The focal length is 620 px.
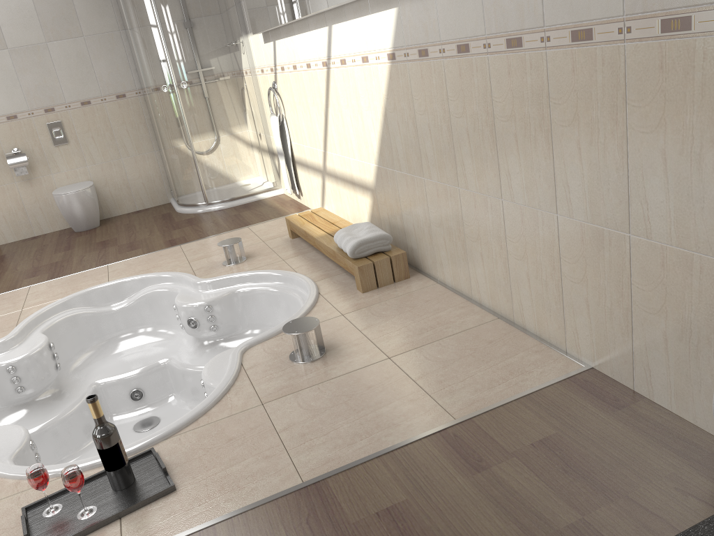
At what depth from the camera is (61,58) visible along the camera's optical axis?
209 inches

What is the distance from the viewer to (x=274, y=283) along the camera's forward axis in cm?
345

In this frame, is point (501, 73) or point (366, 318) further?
point (366, 318)

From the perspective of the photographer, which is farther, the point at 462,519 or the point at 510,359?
the point at 510,359

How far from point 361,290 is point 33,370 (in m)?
1.74

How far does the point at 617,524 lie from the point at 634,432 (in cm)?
36

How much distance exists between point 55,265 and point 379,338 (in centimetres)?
306

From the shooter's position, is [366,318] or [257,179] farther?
[257,179]

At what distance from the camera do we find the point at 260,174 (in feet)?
17.5

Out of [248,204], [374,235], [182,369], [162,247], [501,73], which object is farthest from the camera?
[248,204]

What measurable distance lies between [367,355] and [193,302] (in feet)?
4.61

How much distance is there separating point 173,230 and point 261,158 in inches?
39.4

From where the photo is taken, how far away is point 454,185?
254 cm

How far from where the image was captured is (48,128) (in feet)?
17.7

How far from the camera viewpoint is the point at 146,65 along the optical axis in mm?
5016

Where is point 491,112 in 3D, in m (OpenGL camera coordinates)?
(0.47, 0.54, -2.15)

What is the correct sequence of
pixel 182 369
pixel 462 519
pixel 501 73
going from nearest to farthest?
pixel 462 519
pixel 501 73
pixel 182 369

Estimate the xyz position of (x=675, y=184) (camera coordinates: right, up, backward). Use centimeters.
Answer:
(78, 20, -152)

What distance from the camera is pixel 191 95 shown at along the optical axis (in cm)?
498

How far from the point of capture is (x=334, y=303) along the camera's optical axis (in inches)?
115

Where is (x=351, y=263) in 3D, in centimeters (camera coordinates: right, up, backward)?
(-3, 2, -299)

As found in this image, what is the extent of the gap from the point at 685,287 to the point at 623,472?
0.49 meters

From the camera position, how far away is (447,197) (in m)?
2.63
